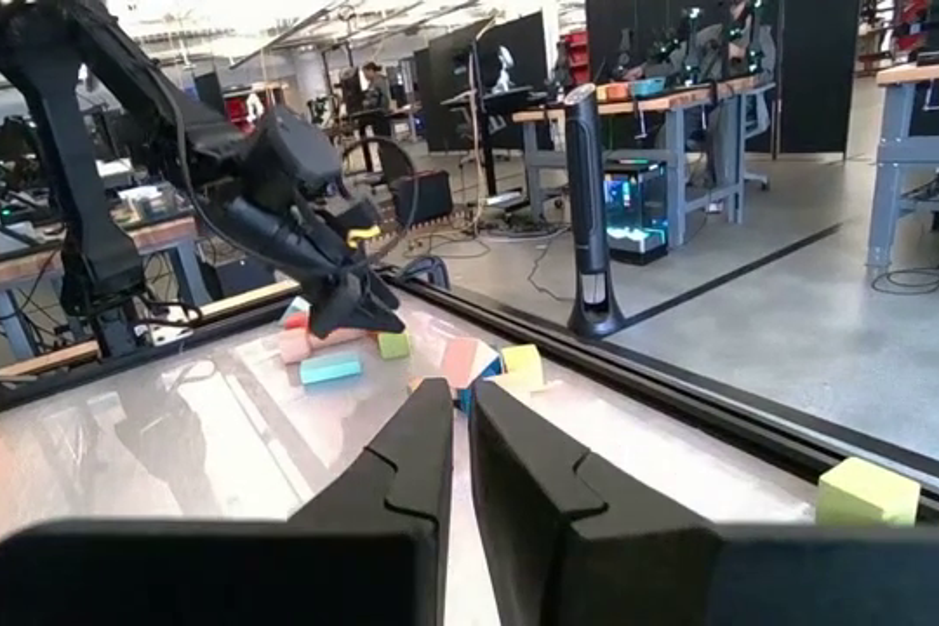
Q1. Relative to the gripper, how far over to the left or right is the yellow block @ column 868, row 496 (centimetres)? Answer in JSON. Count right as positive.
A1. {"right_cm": 21.9}

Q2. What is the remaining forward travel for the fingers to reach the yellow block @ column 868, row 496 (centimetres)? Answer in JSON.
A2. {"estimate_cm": 12.7}

